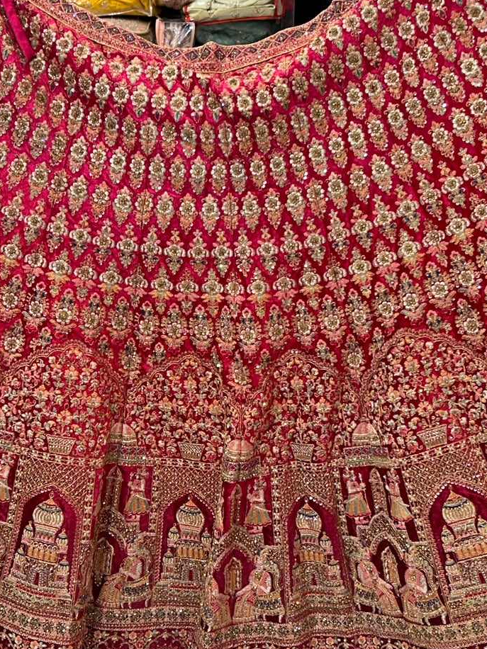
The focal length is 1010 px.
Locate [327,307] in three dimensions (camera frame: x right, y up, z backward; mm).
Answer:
(136, 27, -1640)

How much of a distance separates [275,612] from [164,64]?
3.12 ft

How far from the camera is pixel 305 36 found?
70.7 inches

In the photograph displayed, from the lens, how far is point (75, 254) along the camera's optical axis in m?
1.65

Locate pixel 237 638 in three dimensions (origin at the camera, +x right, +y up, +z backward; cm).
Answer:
(-1, -52, -164)

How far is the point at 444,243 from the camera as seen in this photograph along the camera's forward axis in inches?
63.1

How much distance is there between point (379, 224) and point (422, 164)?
0.12 meters

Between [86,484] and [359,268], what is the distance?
56 centimetres

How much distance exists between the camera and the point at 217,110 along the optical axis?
1.71m

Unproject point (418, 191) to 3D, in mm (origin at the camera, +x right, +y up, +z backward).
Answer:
(278, 211, -1627)

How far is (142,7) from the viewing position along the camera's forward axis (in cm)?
337

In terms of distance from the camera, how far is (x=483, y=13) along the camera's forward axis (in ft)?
5.38

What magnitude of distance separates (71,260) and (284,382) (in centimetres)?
40

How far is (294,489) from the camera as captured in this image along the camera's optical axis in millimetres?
1648

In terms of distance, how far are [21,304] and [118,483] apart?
0.33 metres

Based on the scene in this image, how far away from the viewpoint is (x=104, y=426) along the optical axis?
5.32 ft

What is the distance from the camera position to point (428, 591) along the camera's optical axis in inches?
62.6

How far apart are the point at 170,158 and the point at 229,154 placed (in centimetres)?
10
